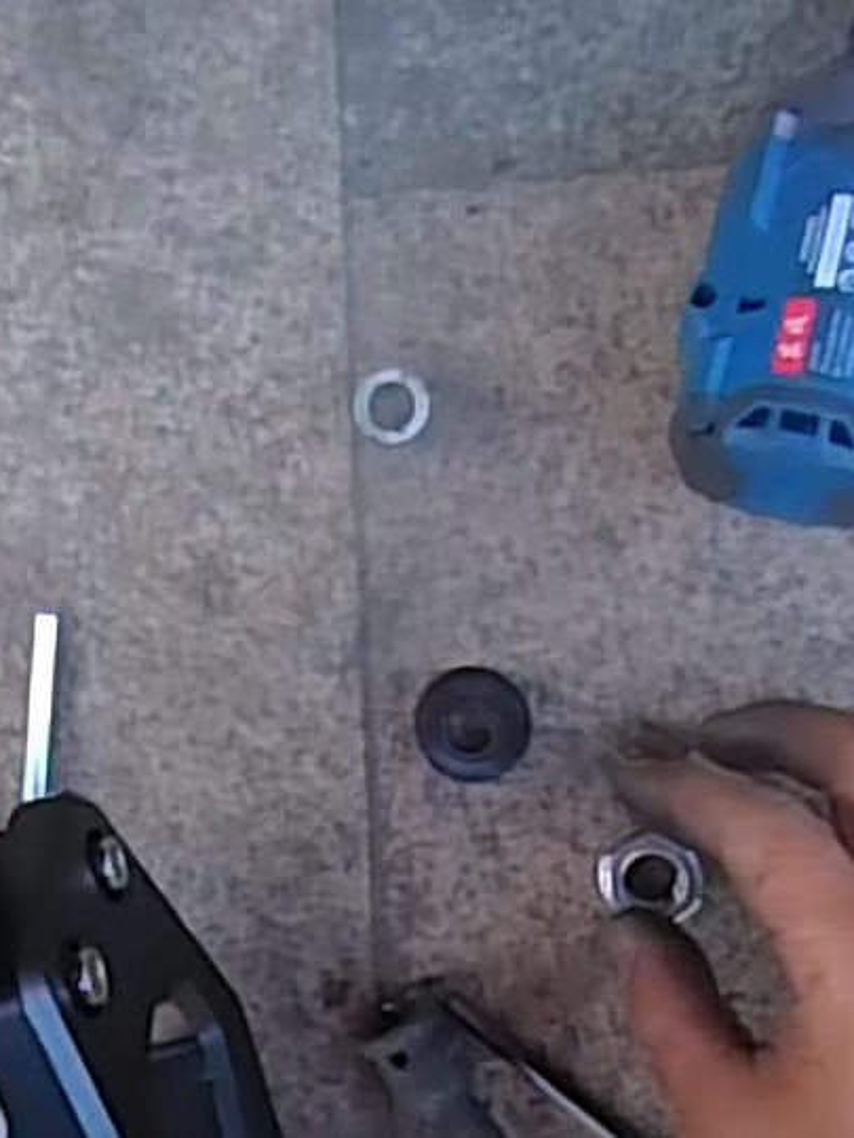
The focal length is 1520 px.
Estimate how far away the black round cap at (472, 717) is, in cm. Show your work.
Opposite edges: (413, 724), (533, 724)
True size ~ 3.2 cm
Size in the image = 533 - 413 = 120 px
Distance from the camera = focal length * true size / size in the image = 1520 * 3.2 / 120 = 40.5 cm
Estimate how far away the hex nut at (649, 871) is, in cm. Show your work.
Opposite edges: (594, 877), (705, 877)
True size ~ 2.9 cm
Size in the image = 705 - 594 = 111 px
Distance from the camera = focal length * true size / size in the image = 1520 * 2.9 / 111 = 39.7 cm
